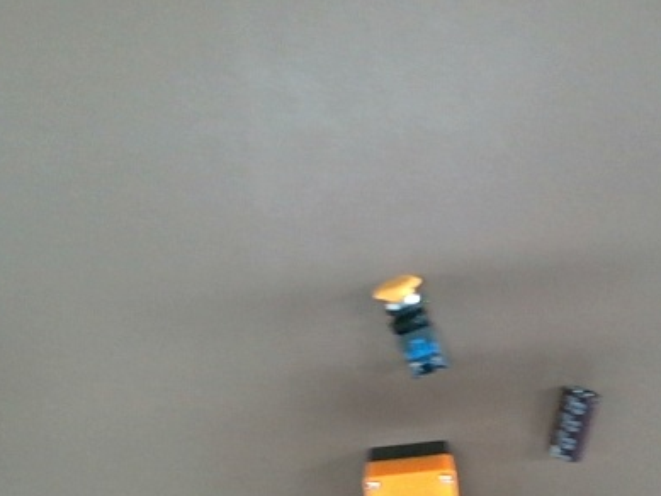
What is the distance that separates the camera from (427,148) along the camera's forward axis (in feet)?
1.79

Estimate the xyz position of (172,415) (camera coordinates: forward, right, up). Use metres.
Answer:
(0.594, -0.139, -0.149)

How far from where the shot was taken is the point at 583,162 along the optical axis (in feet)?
1.75

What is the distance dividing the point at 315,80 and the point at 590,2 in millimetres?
228

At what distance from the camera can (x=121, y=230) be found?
578 mm

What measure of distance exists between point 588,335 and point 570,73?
0.723 ft

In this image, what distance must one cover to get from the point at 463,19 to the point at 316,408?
348 mm

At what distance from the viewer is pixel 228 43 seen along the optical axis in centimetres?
55.2

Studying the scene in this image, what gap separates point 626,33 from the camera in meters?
0.52

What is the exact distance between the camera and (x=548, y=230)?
1.778 feet

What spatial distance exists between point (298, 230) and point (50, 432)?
0.29 m

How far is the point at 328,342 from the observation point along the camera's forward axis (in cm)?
57.3

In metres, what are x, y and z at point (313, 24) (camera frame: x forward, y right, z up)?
(0.543, -0.011, 0.175)

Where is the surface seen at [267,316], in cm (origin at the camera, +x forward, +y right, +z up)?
(57.5, -5.3, -6.0)

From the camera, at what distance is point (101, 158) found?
0.57 m

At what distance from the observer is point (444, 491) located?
1.698 feet

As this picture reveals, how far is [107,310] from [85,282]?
2.9 cm

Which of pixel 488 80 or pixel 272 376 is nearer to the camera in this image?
pixel 488 80

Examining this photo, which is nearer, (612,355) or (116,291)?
(612,355)

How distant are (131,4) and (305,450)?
1.296 feet
